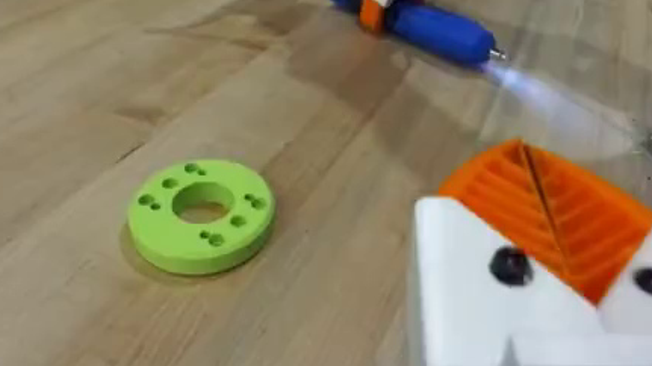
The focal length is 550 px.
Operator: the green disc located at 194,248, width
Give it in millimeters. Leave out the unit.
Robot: 85
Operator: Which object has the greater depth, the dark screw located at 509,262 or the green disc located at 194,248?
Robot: green disc
